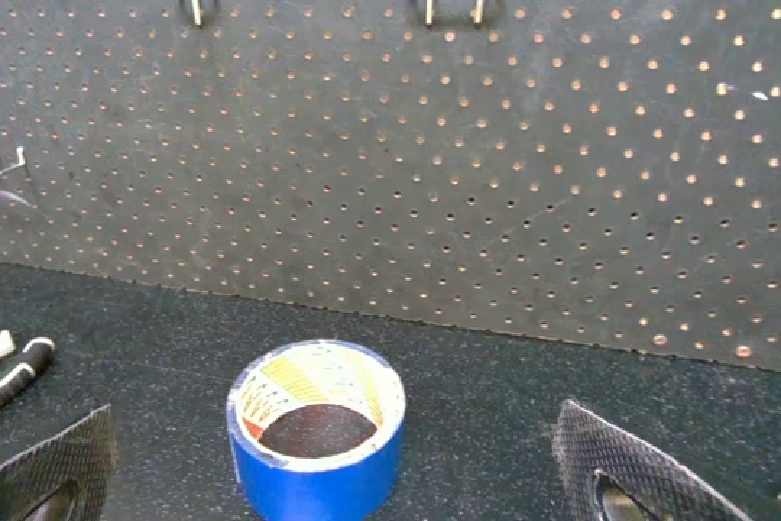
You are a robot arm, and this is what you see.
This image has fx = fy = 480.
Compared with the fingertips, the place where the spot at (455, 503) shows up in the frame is lower.
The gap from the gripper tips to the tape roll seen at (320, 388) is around 19.7cm.
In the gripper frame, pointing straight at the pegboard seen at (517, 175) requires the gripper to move down.
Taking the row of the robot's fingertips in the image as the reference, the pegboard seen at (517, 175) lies above it.
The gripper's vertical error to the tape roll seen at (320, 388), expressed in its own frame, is 13.1cm down.
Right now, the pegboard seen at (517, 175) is 25.8cm from the gripper tips.
